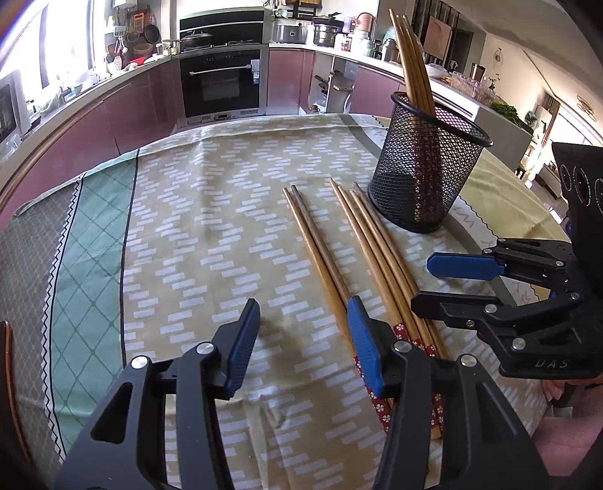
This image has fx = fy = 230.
Operator: Camera-to-patterned tablecloth seen at (211, 234) range?
Robot: approx. 15.8 cm
Operator: Camera-to-point at (297, 317) range?
Robot: approx. 12.8 cm
Operator: Camera-to-point at (193, 225) range?
Robot: approx. 16.2 cm
Operator: Camera-to-point at (473, 126) range?
Robot: approx. 14.3 cm
